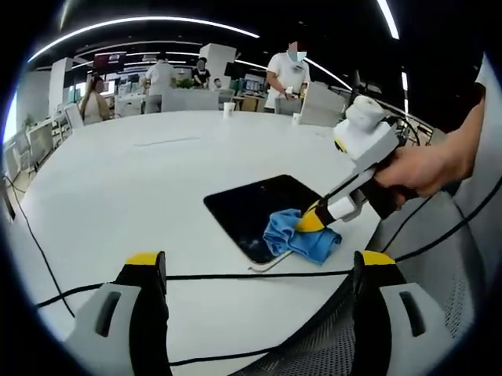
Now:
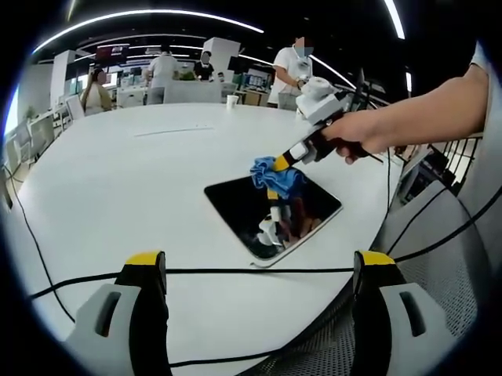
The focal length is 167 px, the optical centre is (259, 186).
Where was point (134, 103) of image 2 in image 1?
[132, 110]
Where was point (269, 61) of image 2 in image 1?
[265, 66]
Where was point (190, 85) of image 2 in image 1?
[188, 93]
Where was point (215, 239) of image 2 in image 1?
[214, 246]
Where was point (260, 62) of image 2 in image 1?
[257, 67]
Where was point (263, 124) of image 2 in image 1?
[260, 131]
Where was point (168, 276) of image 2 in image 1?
[168, 281]
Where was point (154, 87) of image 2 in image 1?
[151, 94]
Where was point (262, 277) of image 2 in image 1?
[258, 282]
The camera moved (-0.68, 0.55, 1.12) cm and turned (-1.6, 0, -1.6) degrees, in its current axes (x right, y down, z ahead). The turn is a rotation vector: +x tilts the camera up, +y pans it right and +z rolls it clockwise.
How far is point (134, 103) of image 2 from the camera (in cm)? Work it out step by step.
In image 1: (132, 110)
Lens distortion: too large to triangulate
Depth by eye ≈ 174.4 cm
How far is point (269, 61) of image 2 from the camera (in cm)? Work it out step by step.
In image 1: (265, 66)
Lens distortion: too large to triangulate
Depth by eye ≈ 426.6 cm
